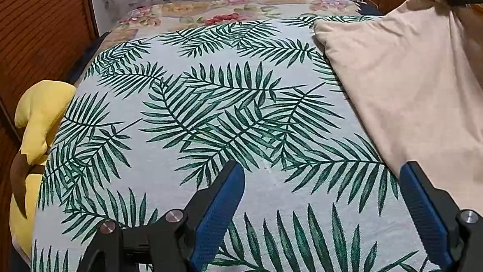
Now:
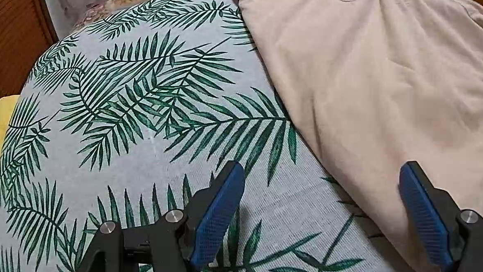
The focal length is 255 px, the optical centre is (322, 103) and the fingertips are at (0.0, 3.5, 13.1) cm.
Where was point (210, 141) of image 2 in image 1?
[327, 177]
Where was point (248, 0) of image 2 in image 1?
[334, 50]
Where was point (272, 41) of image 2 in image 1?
[368, 95]
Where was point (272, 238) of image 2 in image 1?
[385, 255]
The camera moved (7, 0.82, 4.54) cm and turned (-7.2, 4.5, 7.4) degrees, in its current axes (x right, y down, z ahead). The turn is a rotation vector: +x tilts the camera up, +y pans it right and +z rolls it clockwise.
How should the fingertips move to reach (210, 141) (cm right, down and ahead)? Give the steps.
Match in image 1: (327, 177)
Lens distortion: too large to triangulate
Estimated depth ≈ 15.8 cm
Right of the camera ≈ -7.5 cm
Down from the camera ≈ 2.6 cm
Offset = (right, down, depth) - fingertips = (-7.5, 2.6, 15.8) - (0.0, 3.5, 13.1) = (-7.5, -0.9, 2.7) cm
Between the fingers? no
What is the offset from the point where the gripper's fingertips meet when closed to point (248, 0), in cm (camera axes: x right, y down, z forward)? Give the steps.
Match in image 1: (334, 50)
Lens distortion: too large to triangulate
Estimated depth ≈ 28.2 cm
Right of the camera ≈ -8.9 cm
Down from the camera ≈ -12.4 cm
Offset = (right, down, depth) - fingertips = (-8.9, -12.4, 28.2) - (0.0, 3.5, 13.1) = (-8.9, -15.9, 15.1) cm
Between the fingers? no
